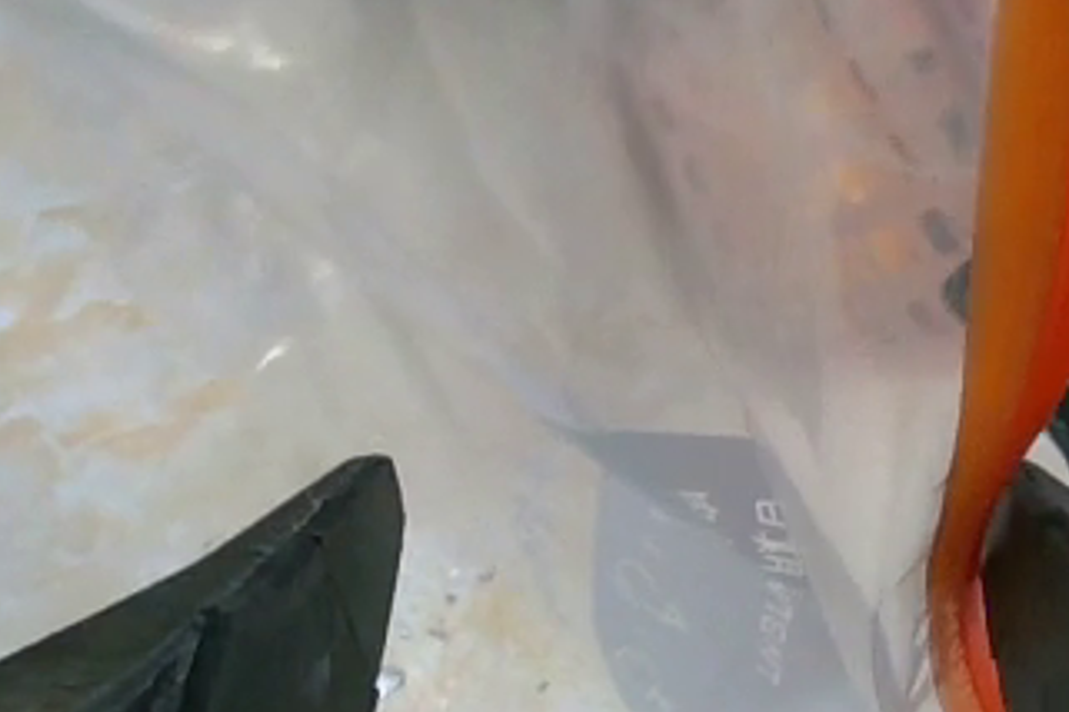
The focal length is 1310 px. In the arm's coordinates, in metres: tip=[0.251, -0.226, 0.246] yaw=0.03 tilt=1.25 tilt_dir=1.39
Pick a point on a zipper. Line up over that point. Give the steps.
Zipper: pixel (1067, 161)
Where the gripper would land: (225, 635)
Error right in the picture ≈ 0.004 m
Error up in the picture ≈ 0.021 m
Picture right, in the arm's axes = (cos(yaw), sin(yaw)) = (cos(0.03), sin(0.03)) = (1.000, 0.030)
Picture up, in the arm's axes = (-sin(yaw), cos(yaw)) = (-0.030, 1.000)
Move = error right * picture right + error up * picture up = 0.004 * (1.000, 0.030) + 0.021 * (-0.030, 1.000) = (0.003, 0.021) m
Goal = tip + move = (0.251, -0.226) + (0.003, 0.021) = (0.254, -0.205) m
Distance to move = sqrt(0.003^2 + 0.021^2) = 0.021 m
Lined up before the move (within 0.02 m)? 0.021 >= 0.02, so no
